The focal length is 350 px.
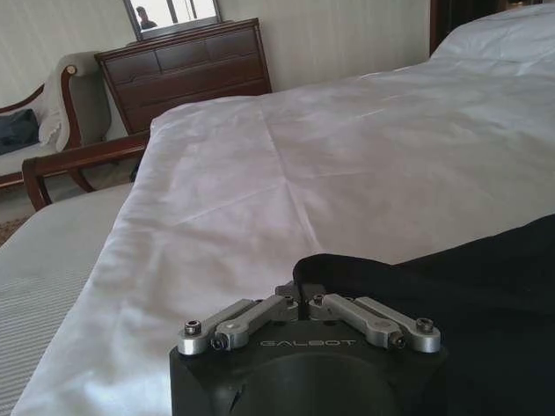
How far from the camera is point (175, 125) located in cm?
104.0

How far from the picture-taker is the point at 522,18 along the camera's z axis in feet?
3.476

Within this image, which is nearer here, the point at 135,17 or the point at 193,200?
the point at 193,200

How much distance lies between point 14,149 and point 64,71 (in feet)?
2.480

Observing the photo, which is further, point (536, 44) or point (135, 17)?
point (135, 17)

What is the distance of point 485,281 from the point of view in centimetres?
28.4

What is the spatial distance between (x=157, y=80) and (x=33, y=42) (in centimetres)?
110.0

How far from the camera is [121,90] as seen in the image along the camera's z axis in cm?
249.7

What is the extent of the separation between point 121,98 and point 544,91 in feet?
8.346

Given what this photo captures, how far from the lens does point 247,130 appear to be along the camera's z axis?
2.675 feet

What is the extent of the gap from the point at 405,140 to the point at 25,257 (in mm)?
946

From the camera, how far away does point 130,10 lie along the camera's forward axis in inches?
104.15

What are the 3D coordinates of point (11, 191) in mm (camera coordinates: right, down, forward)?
(-2246, -141, 2916)

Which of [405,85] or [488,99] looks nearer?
[488,99]

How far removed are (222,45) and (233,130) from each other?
6.319ft

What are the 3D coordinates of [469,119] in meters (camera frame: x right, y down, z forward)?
(0.355, -0.164, 0.638)

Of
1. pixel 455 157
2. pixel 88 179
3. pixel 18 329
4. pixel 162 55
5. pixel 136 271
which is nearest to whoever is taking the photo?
pixel 136 271

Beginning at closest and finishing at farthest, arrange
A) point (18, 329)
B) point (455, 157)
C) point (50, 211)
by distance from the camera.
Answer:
point (455, 157)
point (18, 329)
point (50, 211)

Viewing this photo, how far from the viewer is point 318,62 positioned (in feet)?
10.137

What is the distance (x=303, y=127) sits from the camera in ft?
2.494

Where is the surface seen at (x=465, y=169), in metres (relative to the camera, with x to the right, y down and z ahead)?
(0.260, -0.053, 0.476)

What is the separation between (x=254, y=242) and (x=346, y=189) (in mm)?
156

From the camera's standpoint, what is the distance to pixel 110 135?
2.988 m
